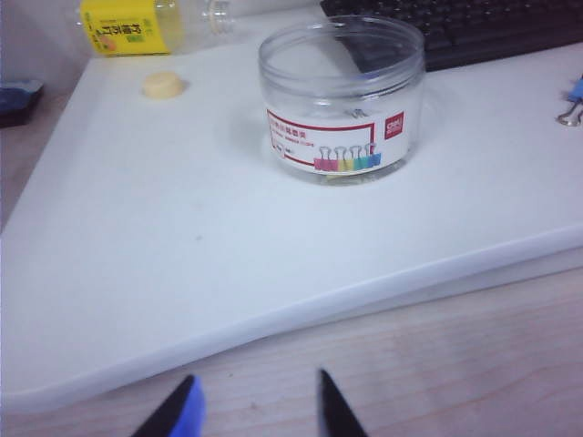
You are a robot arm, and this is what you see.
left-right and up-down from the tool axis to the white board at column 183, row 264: 5.3 cm to the left, 4.8 cm down
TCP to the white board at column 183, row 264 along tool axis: 11.6 cm
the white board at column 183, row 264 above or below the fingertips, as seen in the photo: above
